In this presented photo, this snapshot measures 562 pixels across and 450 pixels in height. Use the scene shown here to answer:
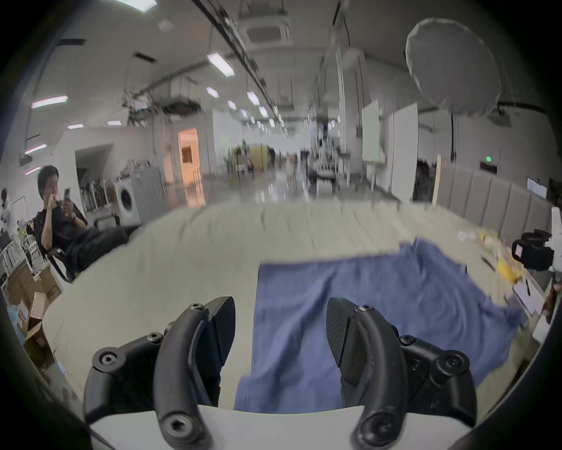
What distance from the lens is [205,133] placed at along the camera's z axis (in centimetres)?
585.4

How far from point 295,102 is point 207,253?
8.08 meters

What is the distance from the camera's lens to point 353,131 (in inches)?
192.28

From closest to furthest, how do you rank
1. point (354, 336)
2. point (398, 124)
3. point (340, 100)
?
point (354, 336) < point (398, 124) < point (340, 100)

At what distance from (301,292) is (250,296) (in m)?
0.11

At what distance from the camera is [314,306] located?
0.969 feet

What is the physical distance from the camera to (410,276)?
334 mm

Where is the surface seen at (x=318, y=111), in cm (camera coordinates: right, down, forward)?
(168.3, -512.3, 620.8)

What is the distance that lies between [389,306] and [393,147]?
3.71m

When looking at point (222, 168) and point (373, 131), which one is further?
point (222, 168)

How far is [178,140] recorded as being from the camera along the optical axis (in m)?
5.92

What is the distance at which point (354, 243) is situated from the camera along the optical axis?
20.16 inches

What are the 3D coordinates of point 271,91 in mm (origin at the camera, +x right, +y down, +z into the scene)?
(-443, -6071, 5974)

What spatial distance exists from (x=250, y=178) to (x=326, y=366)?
5899 millimetres

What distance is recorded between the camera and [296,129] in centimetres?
665.3

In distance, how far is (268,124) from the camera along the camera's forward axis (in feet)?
21.69

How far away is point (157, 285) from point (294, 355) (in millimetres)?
357

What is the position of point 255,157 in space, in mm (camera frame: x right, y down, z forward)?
(-1149, -3002, 6888)

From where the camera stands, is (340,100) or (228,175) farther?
(228,175)

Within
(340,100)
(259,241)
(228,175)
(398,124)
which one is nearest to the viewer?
(259,241)

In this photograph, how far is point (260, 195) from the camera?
3.65 metres

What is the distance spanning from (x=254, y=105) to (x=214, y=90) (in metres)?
1.93
